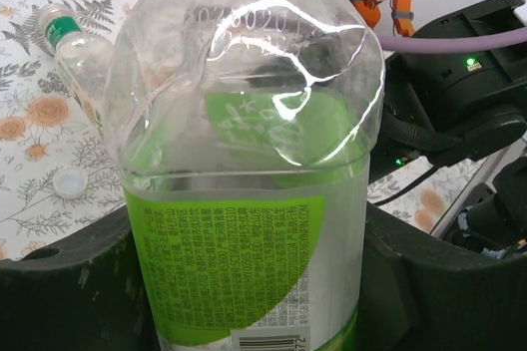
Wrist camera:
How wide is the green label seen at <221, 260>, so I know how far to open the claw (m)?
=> ~0.033 meters
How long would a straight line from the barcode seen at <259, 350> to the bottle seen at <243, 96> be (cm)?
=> ~5.4 centimeters
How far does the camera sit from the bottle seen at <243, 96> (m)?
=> ~0.068 meters
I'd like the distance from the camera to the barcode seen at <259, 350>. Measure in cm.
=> ~8.1 centimeters
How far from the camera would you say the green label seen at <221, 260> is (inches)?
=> ~2.9 inches
